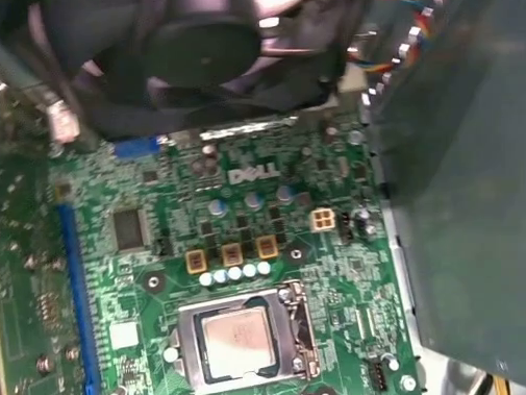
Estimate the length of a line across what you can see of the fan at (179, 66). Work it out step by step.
Actual span ~ 9.9 cm
Edges: (31, 66), (344, 66)
Apparent span = 344 - 31 = 313 px
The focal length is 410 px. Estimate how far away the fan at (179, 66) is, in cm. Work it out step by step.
Distance from the camera = focal length * actual span / apparent span = 410 * 9.9 / 313 = 13.0 cm
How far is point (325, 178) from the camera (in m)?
0.221
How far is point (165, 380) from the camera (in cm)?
20.9
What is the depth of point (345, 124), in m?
0.224
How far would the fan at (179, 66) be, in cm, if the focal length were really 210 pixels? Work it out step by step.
Distance from the camera = focal length * actual span / apparent span = 210 * 9.9 / 313 = 6.6 cm
